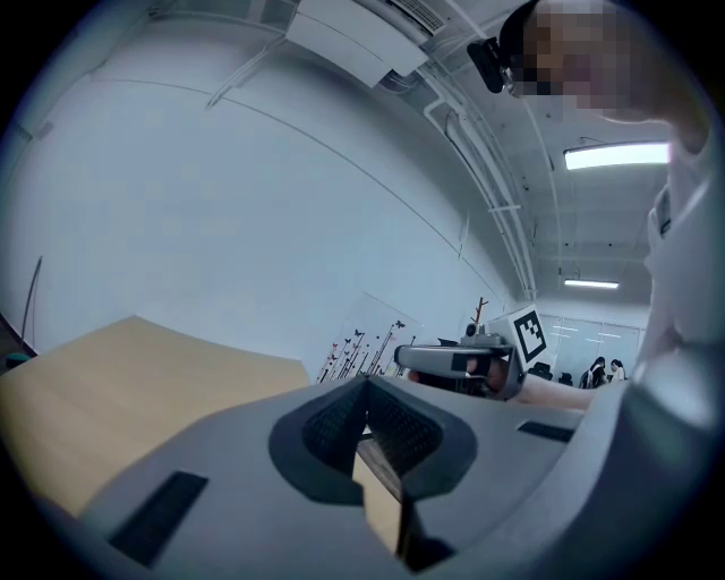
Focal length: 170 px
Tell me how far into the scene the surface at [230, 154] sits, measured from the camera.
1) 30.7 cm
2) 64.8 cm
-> 2
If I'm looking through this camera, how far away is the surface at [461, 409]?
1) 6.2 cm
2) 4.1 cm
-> 1
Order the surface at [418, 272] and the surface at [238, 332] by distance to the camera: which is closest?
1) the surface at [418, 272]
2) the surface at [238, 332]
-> 2
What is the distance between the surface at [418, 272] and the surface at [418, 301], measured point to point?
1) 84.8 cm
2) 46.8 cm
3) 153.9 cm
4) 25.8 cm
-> 4
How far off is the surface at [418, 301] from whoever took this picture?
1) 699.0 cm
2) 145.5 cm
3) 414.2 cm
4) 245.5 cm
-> 2
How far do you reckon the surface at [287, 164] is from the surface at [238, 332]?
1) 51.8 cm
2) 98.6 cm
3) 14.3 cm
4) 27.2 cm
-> 2
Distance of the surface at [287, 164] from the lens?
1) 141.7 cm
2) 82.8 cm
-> 2
